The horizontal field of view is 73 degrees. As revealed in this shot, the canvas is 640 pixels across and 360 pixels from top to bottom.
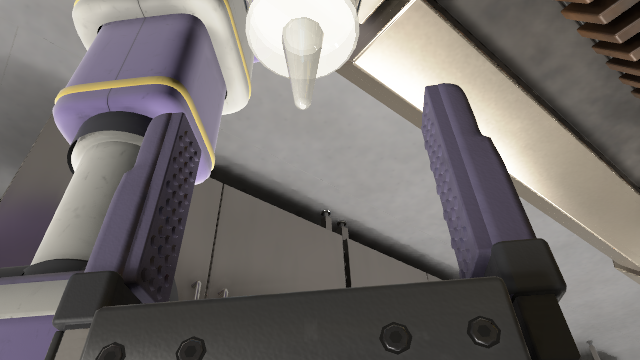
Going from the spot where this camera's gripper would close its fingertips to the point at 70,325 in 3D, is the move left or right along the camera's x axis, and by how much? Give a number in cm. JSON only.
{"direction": "left", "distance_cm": 4.3}

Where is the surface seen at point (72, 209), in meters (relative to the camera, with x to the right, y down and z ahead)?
(-0.216, 0.026, 0.375)

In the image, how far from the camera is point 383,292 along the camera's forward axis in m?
0.069

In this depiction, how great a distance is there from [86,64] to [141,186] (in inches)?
18.16

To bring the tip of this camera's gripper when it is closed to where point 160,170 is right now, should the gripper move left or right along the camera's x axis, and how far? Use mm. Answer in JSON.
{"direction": "left", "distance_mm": 37}

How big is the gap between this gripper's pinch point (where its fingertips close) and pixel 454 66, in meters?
0.261

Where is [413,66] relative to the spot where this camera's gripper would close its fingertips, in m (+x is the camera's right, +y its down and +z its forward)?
(0.081, -0.075, 0.221)

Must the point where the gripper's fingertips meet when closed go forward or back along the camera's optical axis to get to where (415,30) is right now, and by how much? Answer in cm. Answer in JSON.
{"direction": "forward", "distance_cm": 19.7}

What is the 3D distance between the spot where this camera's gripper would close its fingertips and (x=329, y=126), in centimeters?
149.2

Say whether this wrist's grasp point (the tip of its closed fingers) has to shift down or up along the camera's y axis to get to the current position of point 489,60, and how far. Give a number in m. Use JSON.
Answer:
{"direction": "up", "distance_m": 0.079}

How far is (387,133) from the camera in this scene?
1644 millimetres

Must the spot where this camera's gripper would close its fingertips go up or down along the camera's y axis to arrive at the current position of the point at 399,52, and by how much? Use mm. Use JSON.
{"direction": "up", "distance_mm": 83}

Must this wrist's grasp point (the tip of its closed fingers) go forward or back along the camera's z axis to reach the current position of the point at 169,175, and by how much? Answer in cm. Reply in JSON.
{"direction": "back", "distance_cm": 1.9}

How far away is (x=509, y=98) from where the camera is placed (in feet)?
1.240

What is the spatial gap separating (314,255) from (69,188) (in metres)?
1.360

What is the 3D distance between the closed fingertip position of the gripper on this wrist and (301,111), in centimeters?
144.2

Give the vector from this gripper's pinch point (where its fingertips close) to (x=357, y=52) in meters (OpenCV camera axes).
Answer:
(0.034, -0.084, 0.214)

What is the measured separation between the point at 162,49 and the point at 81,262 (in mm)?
263

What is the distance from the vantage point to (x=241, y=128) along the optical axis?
1605 mm

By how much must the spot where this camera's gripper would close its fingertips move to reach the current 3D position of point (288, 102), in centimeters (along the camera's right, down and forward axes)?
(-10.7, -25.6, 139.1)
